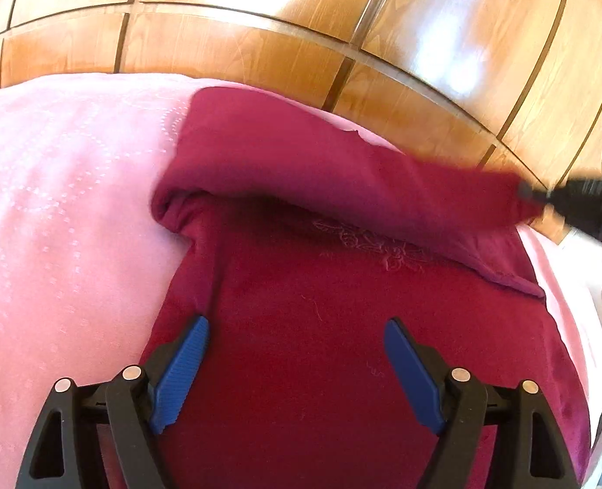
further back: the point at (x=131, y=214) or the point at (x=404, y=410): The point at (x=131, y=214).
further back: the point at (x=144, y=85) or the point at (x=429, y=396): The point at (x=144, y=85).
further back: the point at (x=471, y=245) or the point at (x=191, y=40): The point at (x=191, y=40).
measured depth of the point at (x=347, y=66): 37 cm.
